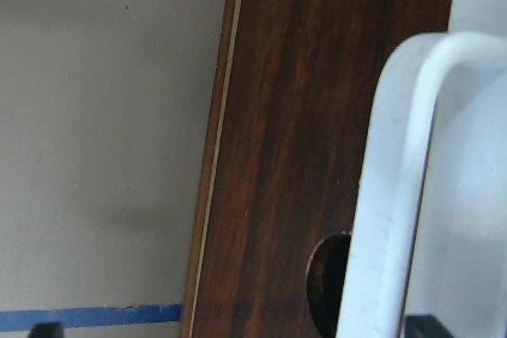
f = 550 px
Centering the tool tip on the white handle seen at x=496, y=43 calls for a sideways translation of 2.4 inches right.
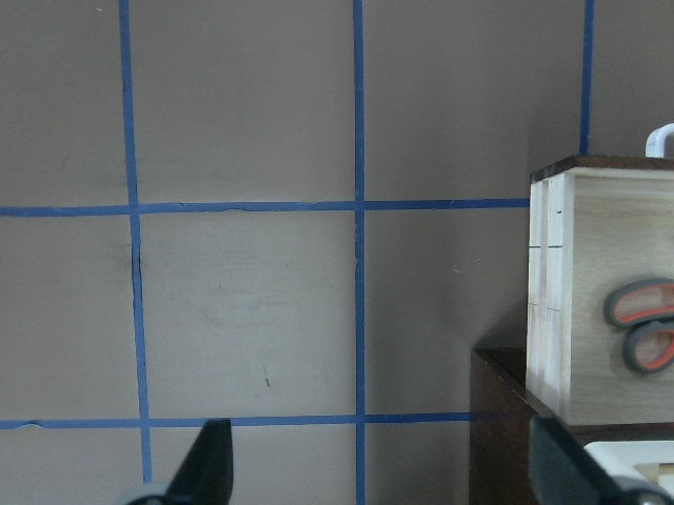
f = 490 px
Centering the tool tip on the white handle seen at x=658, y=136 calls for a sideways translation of 9.4 inches right.
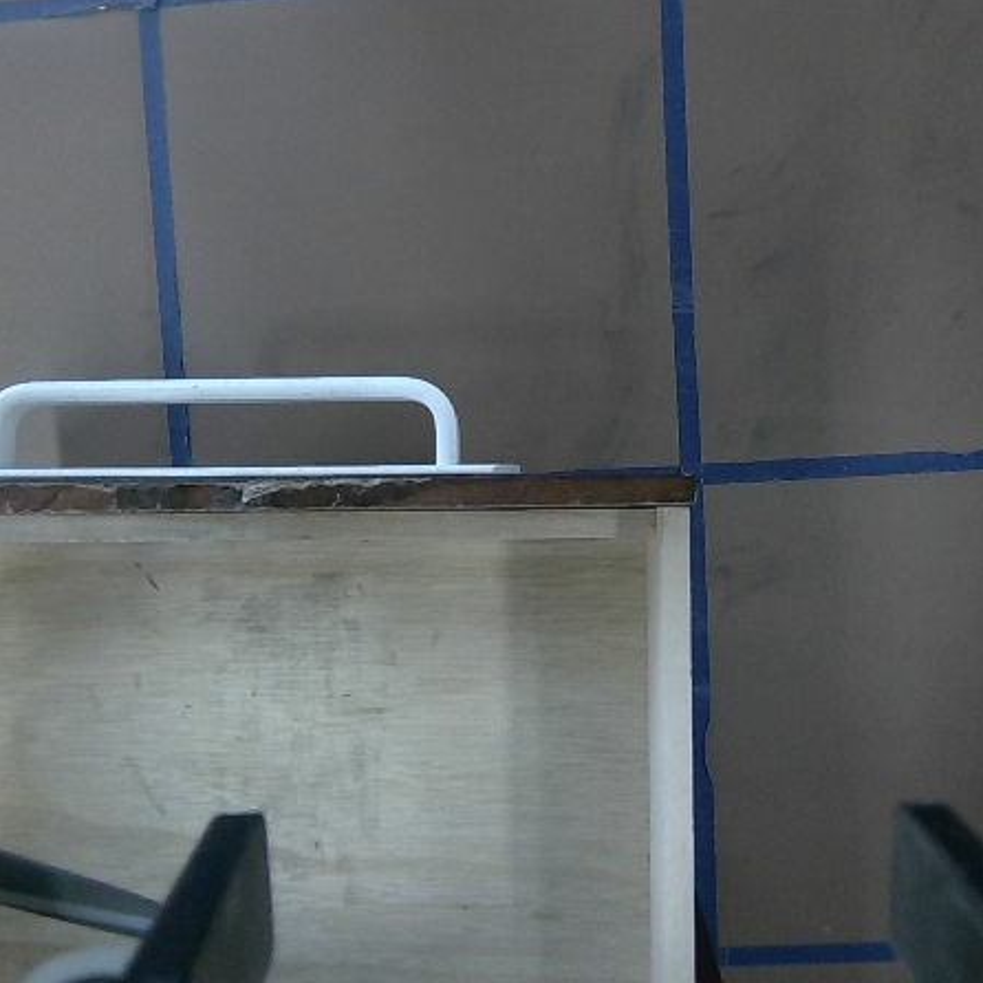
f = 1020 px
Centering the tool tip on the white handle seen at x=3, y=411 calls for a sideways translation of 7.2 inches left.
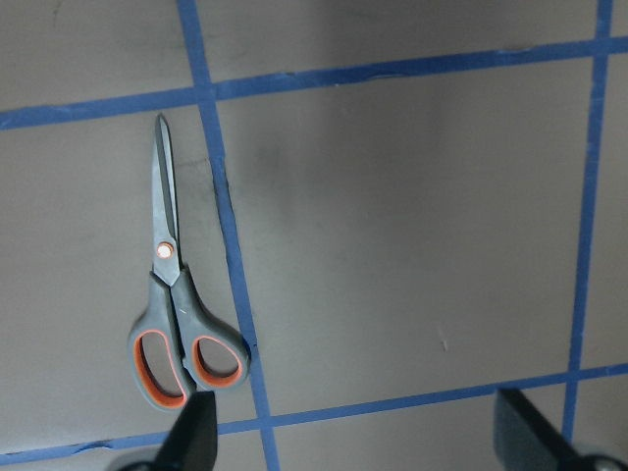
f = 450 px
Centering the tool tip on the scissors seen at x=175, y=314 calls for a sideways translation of 4.3 inches left.
